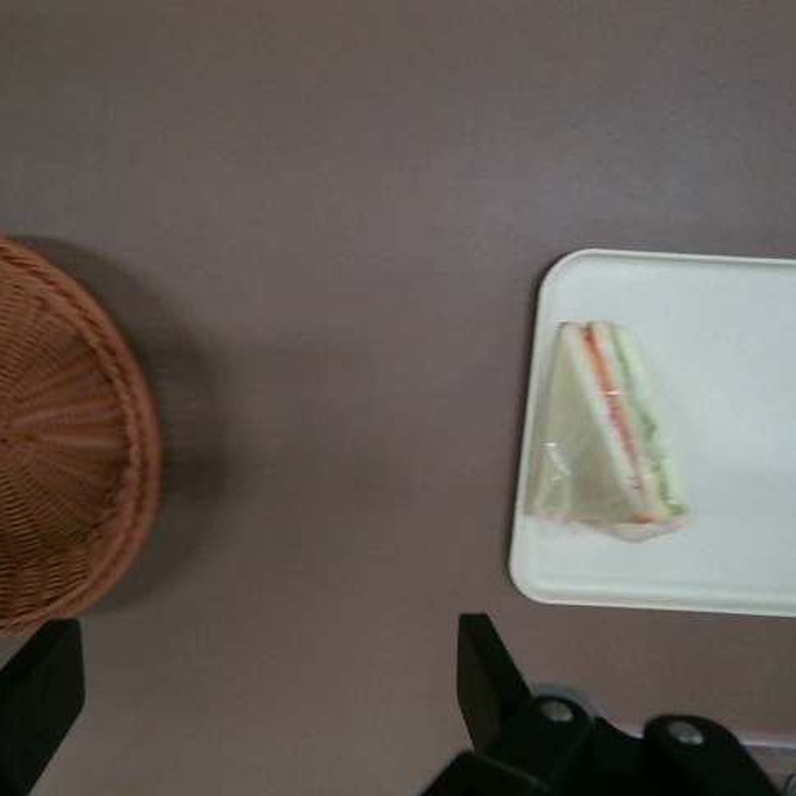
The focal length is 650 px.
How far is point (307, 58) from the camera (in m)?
0.425
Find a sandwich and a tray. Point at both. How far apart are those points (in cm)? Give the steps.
Sandwich: pixel (606, 433), depth: about 42.1 cm
Tray: pixel (770, 496), depth: about 47.9 cm
Offset across the image: about 15.5 cm
Depth offset = 47.9 - 42.1 = 5.8 cm
Straight-line distance = sqrt(offset across the image^2 + depth offset^2) = sqrt(15.5^2 + 5.8^2) = 16.5 cm
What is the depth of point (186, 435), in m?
0.485
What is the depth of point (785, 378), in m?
0.460
